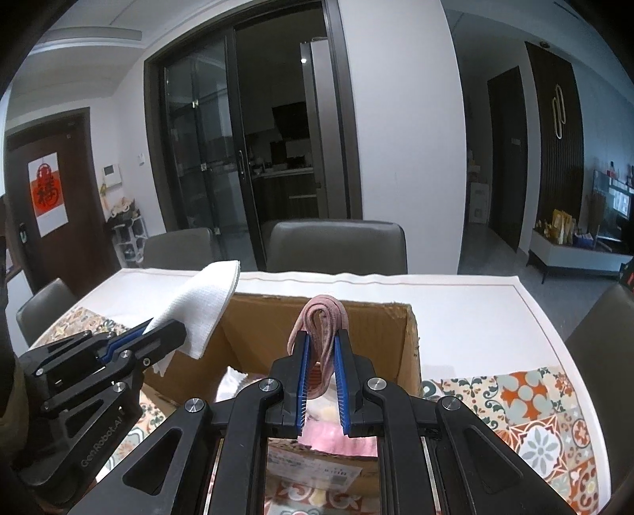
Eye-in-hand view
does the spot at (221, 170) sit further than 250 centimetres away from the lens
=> no
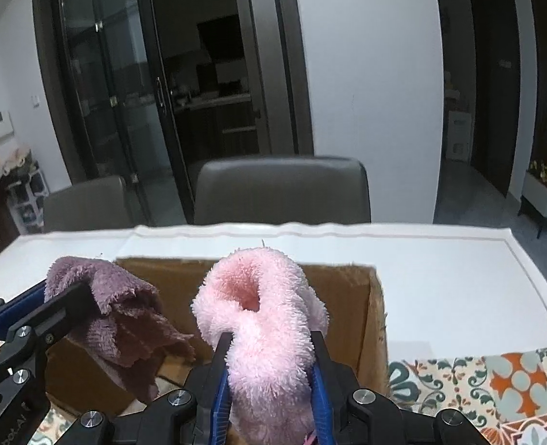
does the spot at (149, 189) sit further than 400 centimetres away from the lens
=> no
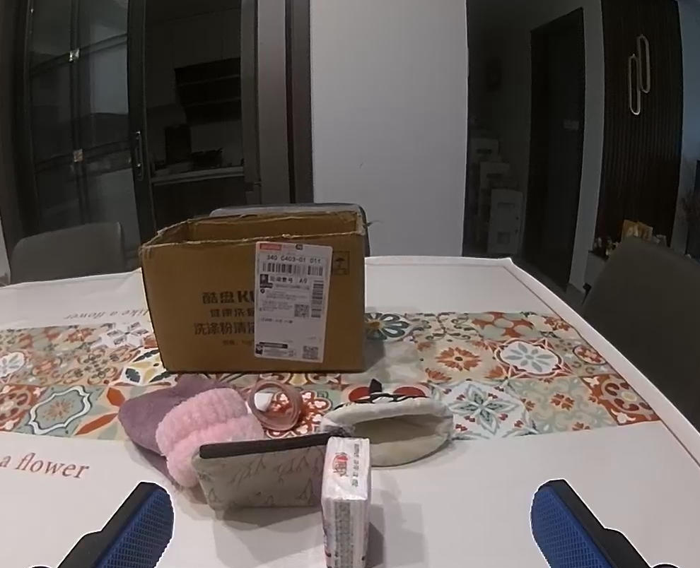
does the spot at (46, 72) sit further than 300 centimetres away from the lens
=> no
